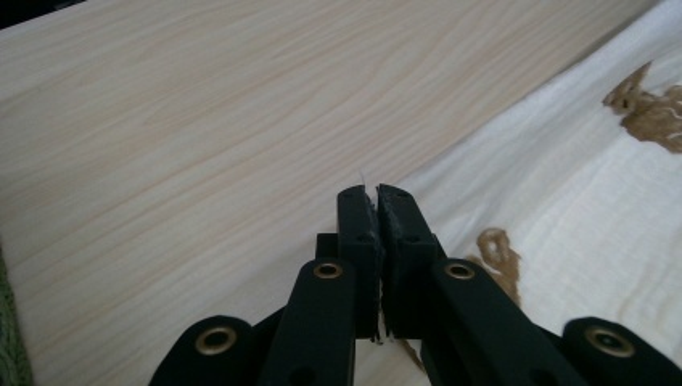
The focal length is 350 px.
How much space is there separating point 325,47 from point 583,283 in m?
0.219

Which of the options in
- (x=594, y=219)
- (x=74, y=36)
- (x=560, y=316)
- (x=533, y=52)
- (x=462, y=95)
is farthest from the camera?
(x=74, y=36)

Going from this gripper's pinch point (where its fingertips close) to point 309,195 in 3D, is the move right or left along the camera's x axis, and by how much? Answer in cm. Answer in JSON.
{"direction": "left", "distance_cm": 2.7}

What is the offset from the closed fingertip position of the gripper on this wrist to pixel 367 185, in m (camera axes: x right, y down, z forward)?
(0.005, -0.012, 0.078)

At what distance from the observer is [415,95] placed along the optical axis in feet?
0.751

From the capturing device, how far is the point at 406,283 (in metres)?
0.080

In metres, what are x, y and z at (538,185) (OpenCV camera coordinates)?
(0.107, -0.004, 0.189)

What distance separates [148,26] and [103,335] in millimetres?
241

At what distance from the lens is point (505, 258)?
0.167 metres

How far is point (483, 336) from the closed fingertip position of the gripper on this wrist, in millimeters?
62

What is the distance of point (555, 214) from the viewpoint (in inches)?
7.03

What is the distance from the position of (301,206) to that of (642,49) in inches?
9.41

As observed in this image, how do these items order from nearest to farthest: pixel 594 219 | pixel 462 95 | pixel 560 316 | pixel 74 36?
pixel 560 316 < pixel 594 219 < pixel 462 95 < pixel 74 36

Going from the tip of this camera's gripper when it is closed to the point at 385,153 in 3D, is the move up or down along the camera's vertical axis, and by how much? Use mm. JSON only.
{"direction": "up", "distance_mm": 31}

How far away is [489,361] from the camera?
50 millimetres

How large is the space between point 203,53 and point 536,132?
0.235 m

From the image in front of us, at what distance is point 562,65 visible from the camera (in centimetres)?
24.3

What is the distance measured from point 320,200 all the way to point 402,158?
54mm

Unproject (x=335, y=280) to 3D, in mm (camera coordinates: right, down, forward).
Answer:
(-1, 18, 71)

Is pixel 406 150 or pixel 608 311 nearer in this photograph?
pixel 608 311

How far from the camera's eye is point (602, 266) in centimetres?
16.3

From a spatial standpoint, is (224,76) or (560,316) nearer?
(560,316)

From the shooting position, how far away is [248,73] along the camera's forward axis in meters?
0.246

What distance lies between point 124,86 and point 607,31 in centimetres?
35.7

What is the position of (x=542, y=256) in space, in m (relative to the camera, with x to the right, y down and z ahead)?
(0.097, 0.030, 0.167)

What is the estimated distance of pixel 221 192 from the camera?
0.192 m

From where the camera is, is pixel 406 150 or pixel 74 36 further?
pixel 74 36
